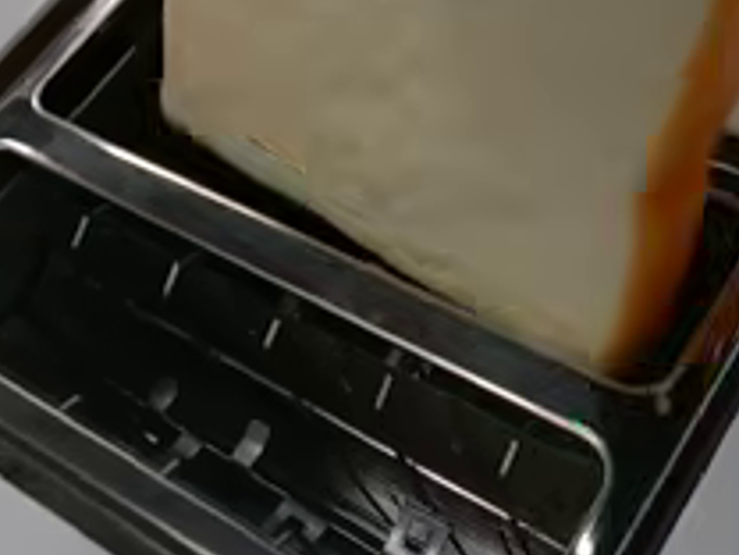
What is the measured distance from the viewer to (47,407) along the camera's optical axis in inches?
7.14

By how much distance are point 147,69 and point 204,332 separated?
6.0 centimetres

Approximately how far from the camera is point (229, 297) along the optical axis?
0.201 meters

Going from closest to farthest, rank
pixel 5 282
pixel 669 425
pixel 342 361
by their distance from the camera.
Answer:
1. pixel 669 425
2. pixel 342 361
3. pixel 5 282

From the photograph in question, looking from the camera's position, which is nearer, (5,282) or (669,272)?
(669,272)

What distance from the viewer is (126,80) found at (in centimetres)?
22.9

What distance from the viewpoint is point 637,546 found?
0.469 ft

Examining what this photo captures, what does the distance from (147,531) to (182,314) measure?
0.057 m

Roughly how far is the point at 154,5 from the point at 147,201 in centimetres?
5.1

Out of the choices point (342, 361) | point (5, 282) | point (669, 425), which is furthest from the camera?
point (5, 282)

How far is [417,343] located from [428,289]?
0.012 m

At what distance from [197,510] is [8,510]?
1.21 inches

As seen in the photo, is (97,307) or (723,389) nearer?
(723,389)

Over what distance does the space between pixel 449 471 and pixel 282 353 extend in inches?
1.51

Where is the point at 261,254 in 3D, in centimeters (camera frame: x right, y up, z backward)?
(-1.9, 0.4, -18.9)

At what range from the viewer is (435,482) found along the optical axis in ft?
0.614

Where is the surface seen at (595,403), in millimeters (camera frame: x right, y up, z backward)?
(33, -19, -157)

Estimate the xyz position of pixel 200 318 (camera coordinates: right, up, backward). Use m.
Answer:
(-0.032, -0.008, -0.209)

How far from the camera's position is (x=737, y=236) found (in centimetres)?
16.6

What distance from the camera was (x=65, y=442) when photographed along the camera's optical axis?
176 millimetres

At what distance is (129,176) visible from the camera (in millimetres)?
205

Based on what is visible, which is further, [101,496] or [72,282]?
[72,282]

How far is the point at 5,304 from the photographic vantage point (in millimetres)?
224
